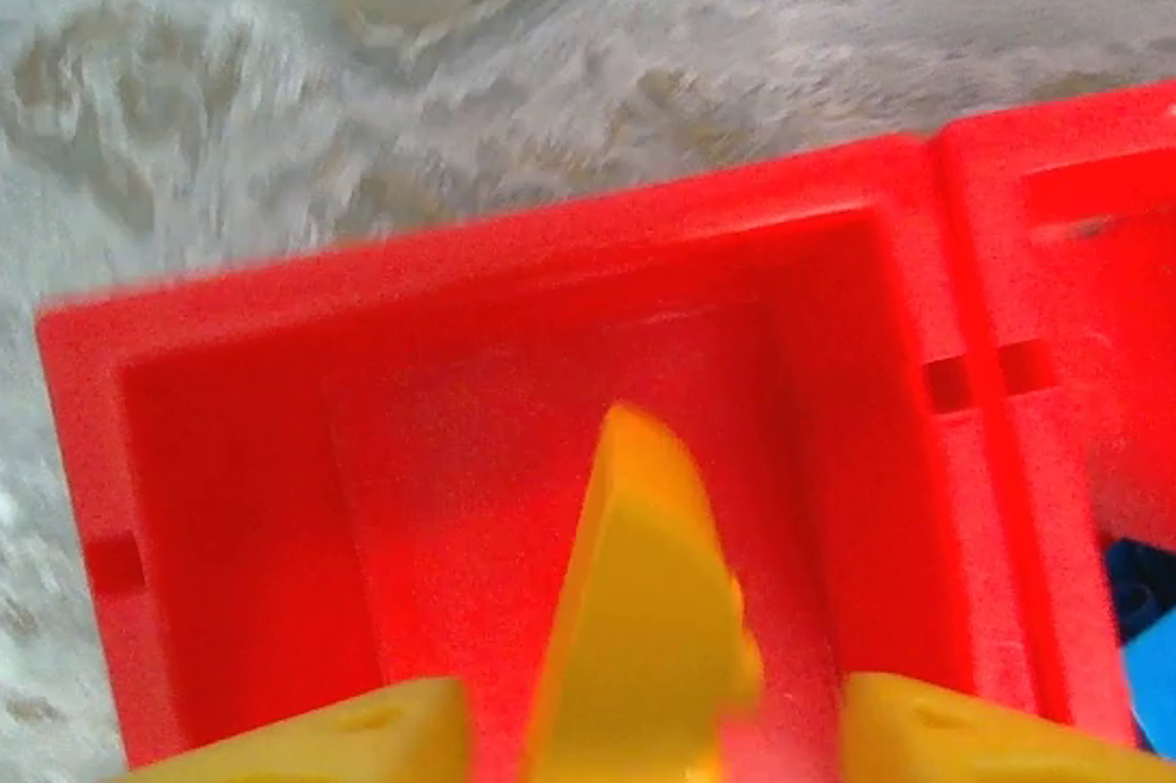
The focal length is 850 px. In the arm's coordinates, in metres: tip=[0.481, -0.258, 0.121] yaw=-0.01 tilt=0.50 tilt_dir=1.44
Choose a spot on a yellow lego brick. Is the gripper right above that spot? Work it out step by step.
Yellow lego brick: pixel (633, 641)
Where the gripper would land: (649, 719)
Offset right in the picture ≈ -0.001 m
Offset up in the picture ≈ 0.009 m
Picture right, in the arm's axes = (cos(yaw), sin(yaw)) = (cos(-0.01), sin(-0.01)) = (1.000, -0.010)
Picture up, in the arm's axes = (-sin(yaw), cos(yaw)) = (0.010, 1.000)
Move = offset right * picture right + offset up * picture up = -0.001 * (1.000, -0.010) + 0.009 * (0.010, 1.000) = (-0.001, 0.009) m
Goal = tip + move = (0.481, -0.258) + (-0.001, 0.009) = (0.480, -0.249) m
Length of the move = sqrt((-0.001)^2 + 0.009^2) = 0.009 m
Lined up (within 0.02 m)? 0.009 < 0.02, so yes
